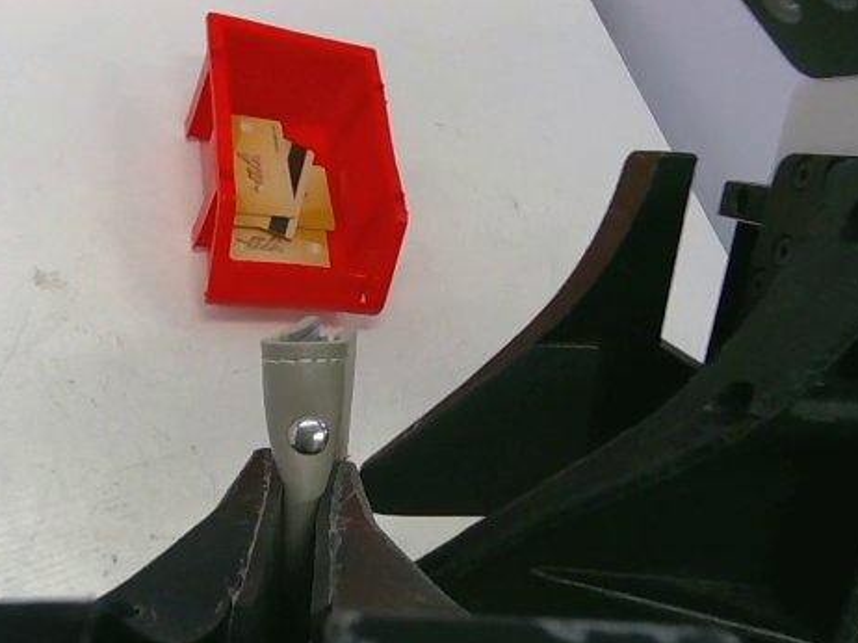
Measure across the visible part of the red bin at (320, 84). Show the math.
Real size ≈ 18.2 cm
Opposite edges: (288, 306), (306, 35)
Size in the image = √((306 − 288)² + (306 − 35)²) = 272 px
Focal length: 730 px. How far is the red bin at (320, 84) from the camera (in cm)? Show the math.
Distance from the camera = focal length × real size ÷ size in the image = 730 × 18.2 ÷ 272 = 48.8 cm
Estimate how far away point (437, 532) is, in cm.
47.8
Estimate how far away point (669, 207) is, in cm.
18.1
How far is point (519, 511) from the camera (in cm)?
13.4
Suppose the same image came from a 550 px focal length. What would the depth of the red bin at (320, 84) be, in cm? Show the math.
Distance from the camera = focal length × real size ÷ size in the image = 550 × 18.2 ÷ 272 = 36.8 cm
